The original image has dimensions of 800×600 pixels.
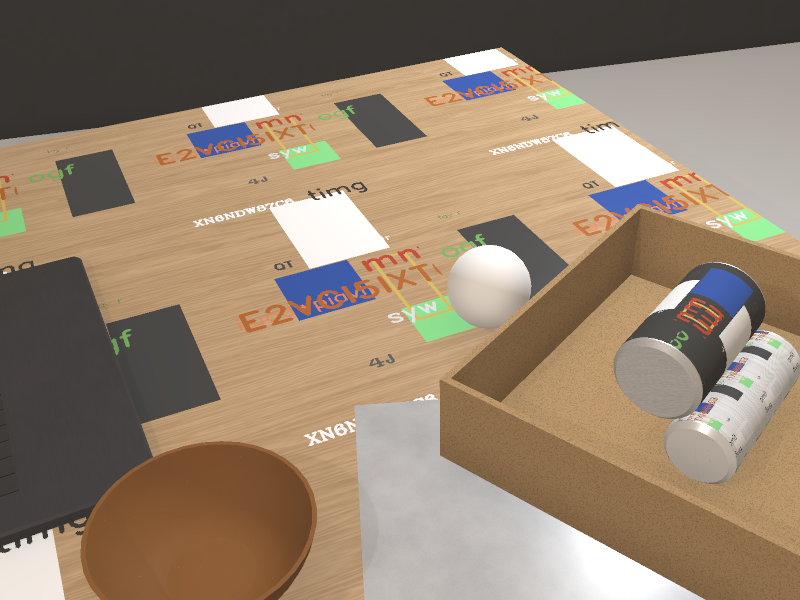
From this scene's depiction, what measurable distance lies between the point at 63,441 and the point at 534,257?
46.2cm

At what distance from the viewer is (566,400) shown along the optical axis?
28.43 inches

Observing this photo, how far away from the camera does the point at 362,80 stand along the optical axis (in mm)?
1265

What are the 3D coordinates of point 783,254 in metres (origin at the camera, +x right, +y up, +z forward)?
(0.316, 0.037, 0.752)

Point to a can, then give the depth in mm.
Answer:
(734, 410), 634 mm

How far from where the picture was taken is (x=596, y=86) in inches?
117.16

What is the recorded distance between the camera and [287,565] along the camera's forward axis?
23.03 inches

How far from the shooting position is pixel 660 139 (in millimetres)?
2654

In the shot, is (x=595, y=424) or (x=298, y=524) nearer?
(x=298, y=524)

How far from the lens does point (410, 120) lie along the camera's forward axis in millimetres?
1156

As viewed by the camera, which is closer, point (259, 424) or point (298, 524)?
point (298, 524)

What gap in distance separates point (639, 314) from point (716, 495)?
8.32 inches

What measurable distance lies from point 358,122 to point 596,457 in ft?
2.258

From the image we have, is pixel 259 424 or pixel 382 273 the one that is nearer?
pixel 259 424

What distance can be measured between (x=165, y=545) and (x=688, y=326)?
0.385 metres

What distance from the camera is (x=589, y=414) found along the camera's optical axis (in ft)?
2.324

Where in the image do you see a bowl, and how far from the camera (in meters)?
(201, 527), 0.626 meters

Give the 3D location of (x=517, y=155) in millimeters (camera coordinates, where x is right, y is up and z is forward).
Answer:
(138, 169, 1070)

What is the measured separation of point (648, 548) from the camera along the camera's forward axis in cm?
58.5
